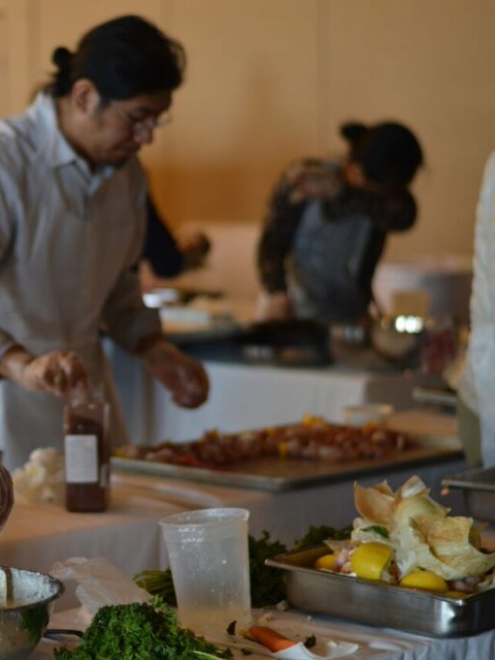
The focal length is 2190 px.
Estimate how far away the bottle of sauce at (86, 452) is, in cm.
351.5
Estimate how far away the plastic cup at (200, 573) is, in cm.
288.2
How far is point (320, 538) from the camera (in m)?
3.124
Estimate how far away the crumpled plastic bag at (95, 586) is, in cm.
284.8
